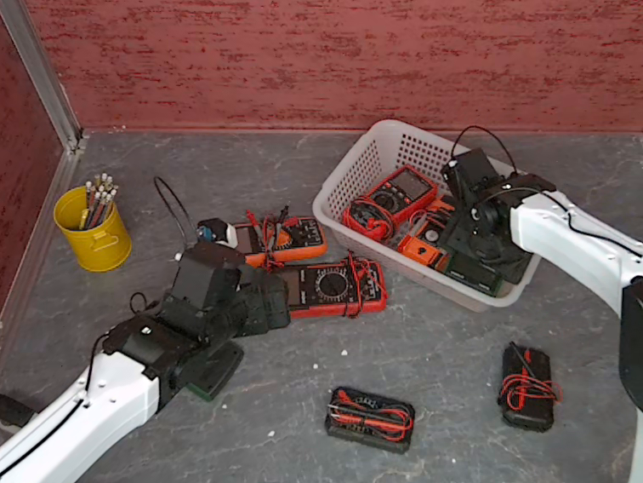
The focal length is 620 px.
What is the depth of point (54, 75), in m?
1.154
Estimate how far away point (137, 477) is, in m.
0.829
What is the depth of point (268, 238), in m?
1.000
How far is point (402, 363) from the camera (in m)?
0.930
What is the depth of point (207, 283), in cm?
62.3
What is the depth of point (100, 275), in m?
1.025
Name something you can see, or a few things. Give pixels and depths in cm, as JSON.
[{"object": "pens in cup", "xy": [101, 189], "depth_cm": 91.2}, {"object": "yellow metal pen cup", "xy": [105, 247], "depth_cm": 97.2}]
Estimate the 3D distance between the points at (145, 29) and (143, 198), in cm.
30.0
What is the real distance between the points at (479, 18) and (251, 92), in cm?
44.4
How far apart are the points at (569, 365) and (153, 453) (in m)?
0.616
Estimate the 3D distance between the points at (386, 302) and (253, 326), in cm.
29.8
